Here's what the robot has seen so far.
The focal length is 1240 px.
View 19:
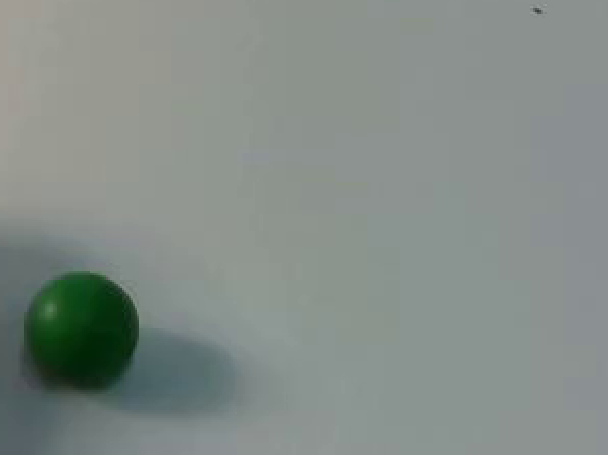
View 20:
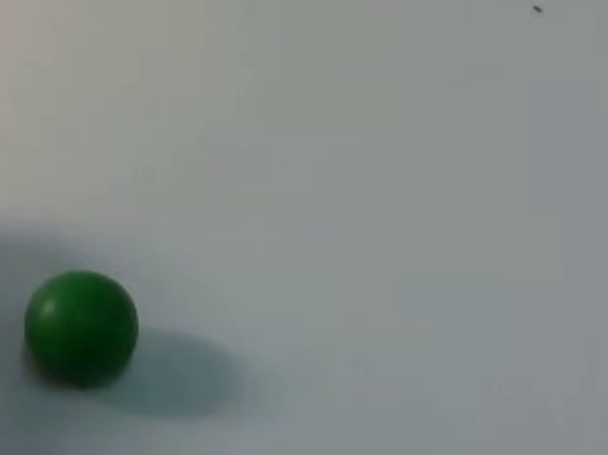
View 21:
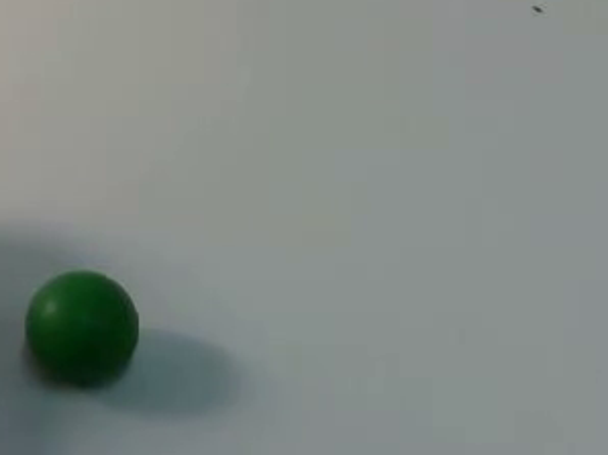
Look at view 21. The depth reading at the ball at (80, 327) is 46.5cm.
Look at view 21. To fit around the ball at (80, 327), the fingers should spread 4.4cm.
